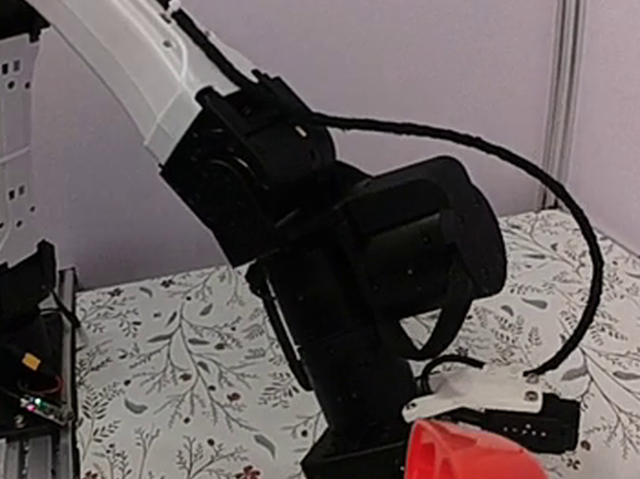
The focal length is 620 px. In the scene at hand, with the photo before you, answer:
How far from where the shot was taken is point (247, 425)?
0.51 meters

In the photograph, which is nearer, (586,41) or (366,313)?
(366,313)

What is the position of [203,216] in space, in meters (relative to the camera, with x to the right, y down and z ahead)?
(-0.059, -0.012, 0.314)

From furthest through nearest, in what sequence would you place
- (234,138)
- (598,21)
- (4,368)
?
1. (598,21)
2. (4,368)
3. (234,138)

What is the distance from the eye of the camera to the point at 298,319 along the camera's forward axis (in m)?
0.32

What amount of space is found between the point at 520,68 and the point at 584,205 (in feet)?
0.76

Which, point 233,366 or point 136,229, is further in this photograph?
point 136,229

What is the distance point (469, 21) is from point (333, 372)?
651 mm

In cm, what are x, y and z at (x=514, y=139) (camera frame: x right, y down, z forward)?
(29.8, -15.6, 92.2)

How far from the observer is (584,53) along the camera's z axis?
84.2 cm

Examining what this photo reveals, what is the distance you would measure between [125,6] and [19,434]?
1.235 feet

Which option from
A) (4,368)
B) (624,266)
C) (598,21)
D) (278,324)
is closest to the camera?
(278,324)

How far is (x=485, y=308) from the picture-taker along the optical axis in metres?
0.67

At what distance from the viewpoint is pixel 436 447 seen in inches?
3.22

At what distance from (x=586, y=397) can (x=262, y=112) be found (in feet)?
1.32

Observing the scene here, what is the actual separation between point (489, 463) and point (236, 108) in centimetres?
25.6

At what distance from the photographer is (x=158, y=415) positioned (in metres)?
0.52

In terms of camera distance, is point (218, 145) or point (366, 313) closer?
point (218, 145)

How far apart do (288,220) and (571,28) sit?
0.73 metres

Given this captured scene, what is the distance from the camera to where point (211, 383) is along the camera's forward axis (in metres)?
0.56

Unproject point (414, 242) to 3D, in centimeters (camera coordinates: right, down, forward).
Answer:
(4.3, 0.1, 28.0)

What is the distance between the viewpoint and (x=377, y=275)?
29.2cm

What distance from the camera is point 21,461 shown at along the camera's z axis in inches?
18.11
